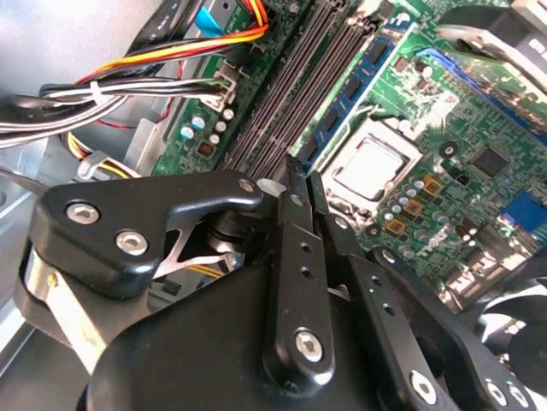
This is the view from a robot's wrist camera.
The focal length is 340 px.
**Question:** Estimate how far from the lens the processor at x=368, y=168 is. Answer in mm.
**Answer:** 217 millimeters.

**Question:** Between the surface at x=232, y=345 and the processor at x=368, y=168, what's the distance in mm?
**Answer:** 173 millimeters.

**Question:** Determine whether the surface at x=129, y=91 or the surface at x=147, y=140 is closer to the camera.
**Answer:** The surface at x=129, y=91.

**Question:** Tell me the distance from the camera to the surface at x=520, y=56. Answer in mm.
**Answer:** 122 millimeters.

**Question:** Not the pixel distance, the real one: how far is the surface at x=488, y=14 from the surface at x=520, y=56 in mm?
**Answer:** 20 millimeters.

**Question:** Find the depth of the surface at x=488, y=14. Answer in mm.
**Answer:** 125 millimeters.

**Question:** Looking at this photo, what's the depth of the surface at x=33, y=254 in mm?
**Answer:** 73 millimeters.

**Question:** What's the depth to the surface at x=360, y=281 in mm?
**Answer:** 92 millimeters.

